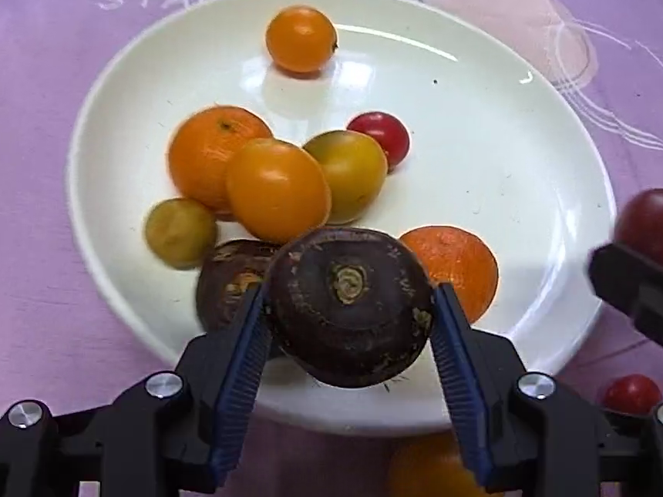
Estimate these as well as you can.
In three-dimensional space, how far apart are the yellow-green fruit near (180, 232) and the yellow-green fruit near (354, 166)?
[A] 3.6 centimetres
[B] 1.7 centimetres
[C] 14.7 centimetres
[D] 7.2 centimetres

D

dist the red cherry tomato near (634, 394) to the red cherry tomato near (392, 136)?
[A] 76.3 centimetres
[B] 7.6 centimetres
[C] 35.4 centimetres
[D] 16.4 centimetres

D

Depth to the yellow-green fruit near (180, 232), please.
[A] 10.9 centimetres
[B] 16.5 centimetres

B

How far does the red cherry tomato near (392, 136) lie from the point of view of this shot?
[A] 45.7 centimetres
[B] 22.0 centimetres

B

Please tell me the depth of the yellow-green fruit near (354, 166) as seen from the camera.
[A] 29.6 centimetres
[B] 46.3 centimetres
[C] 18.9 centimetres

C

